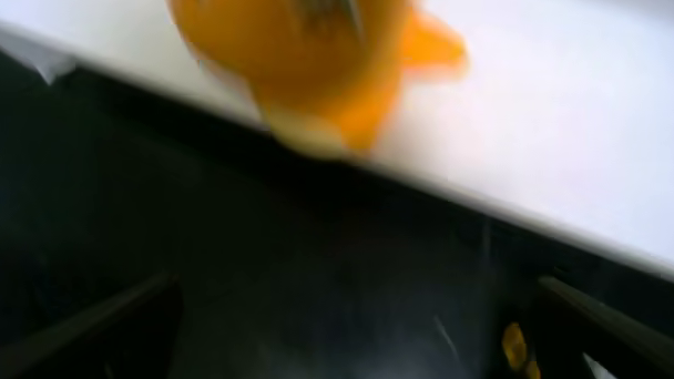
What distance is the white shelf located at column 563, row 123 from the camera at in m? Format: JSON
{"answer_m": 0.190}

What distance separates the orange plush toy located at column 308, row 67 from the camera in m? Format: JSON
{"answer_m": 0.118}

Estimate how far from the lens pixel column 74, row 288 is. I need it in m. Format: JSON
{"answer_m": 0.258}

Measured from the camera, is pixel column 288, row 277 farther than pixel column 564, row 212? Format: JSON
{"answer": true}

Of the two, pixel column 644, row 283 and pixel column 457, row 197, which one is farther back? Format: JSON
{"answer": "pixel column 644, row 283"}

How far off is pixel column 487, row 38 from whoever took this picture in m? Format: JSON
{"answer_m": 0.205}

